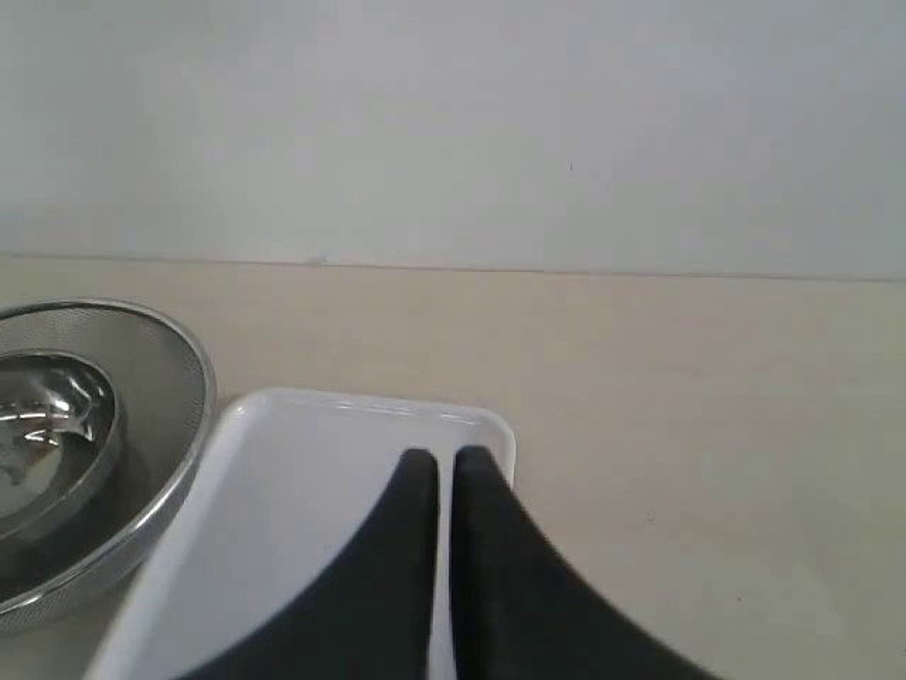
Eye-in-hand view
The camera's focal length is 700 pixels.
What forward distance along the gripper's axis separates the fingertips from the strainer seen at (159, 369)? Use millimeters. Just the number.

315

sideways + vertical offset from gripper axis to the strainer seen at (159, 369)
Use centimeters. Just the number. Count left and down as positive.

[18.6, 12.4]

